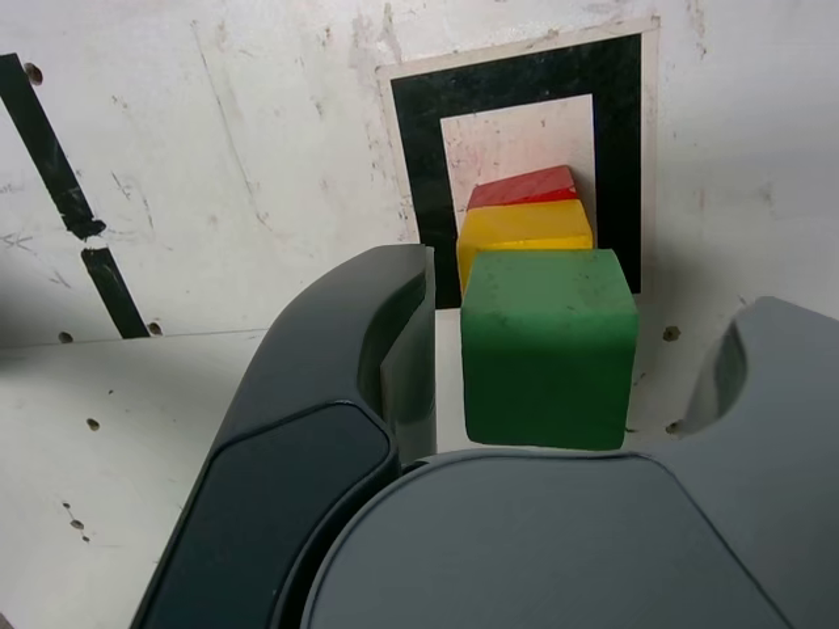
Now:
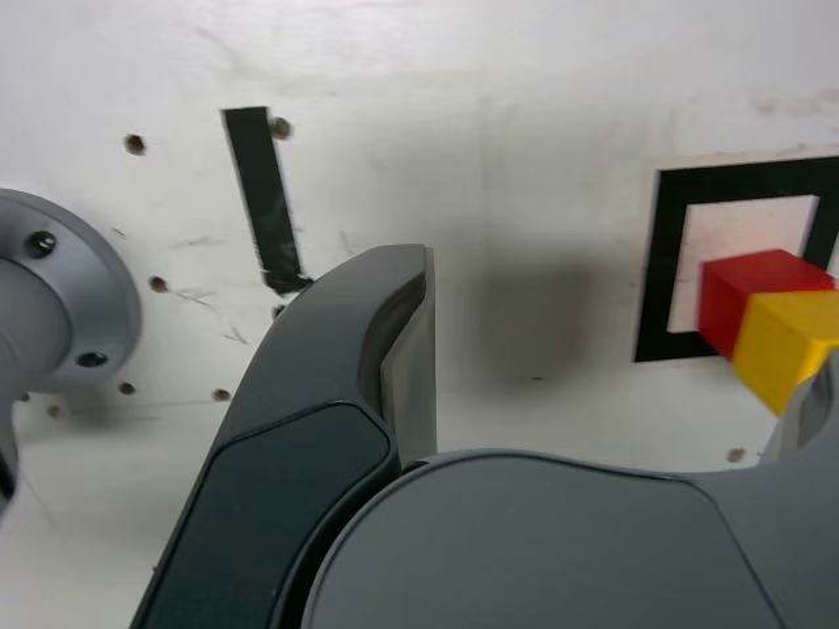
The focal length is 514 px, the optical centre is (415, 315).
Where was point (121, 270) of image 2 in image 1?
out of view
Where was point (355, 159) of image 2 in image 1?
[102, 98]
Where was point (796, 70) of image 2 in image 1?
out of view
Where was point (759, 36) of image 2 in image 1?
out of view
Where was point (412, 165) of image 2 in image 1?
[150, 100]
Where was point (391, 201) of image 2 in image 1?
[144, 138]
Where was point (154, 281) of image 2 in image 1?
out of view
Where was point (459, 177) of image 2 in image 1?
[195, 108]
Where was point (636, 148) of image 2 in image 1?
[360, 57]
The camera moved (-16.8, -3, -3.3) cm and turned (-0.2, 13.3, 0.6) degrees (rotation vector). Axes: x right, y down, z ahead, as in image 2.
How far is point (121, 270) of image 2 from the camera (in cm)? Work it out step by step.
Same point in image 1: out of view, so can't triangulate
Depth by eye ≈ 24.2 cm
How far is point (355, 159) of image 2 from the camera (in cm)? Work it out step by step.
Same point in image 1: (102, 98)
Lens distortion: small
Corrected for the turn = (102, 98) rotated by (0.2, -13.3, -0.6) degrees = (-96, 57)
Disparity in x = -96 − 355 = -451 px
Pixels from centre = -96 − 415 = -511 px
Depth = (focal length × move right − pixels from centre × move ahead) / disparity = (514 × (-16.8) − (-511) × (-3.3)) / (-451) = (-8635.2 − 1686.3) / (-451) = -10321.5 / (-451) = 22.9 cm
